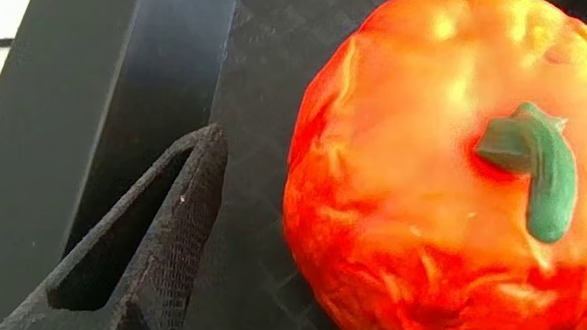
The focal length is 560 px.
Input: Ranking the black tray near (x=125, y=18) and point (x=19, y=254) by distance from the camera, which comes out farther?
Output: black tray near (x=125, y=18)
Input: Ranking point (x=45, y=17) and point (x=560, y=279) by distance from the camera, which comes out farther?
Output: point (x=45, y=17)
Input: Ranking point (x=157, y=65) and point (x=583, y=64) by distance from the camera, which comes out farther?
Output: point (x=157, y=65)
Input: Point (x=249, y=190) — depth? [centimetres]
Output: 15.2
Input: Estimate the camera's range to point (x=130, y=73). [centimetres]
Output: 14.3
Input: Judging from the image, how far is point (x=19, y=254) from the black tray near (x=125, y=18)? [centimetres]
Output: 5.9
Input: How far would I have to move to get from point (x=249, y=190) to point (x=45, y=17) in a straight line? [centimetres]
Output: 6.4
